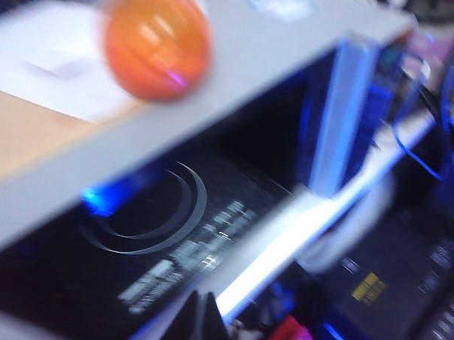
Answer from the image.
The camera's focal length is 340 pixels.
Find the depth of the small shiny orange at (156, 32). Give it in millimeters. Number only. 209
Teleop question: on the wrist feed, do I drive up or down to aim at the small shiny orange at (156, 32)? up
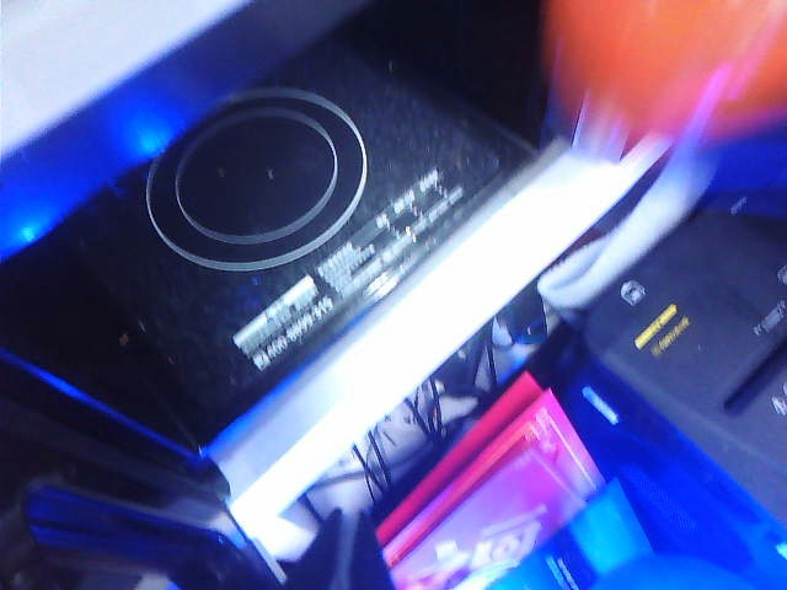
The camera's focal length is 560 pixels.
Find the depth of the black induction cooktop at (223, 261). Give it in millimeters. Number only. 373
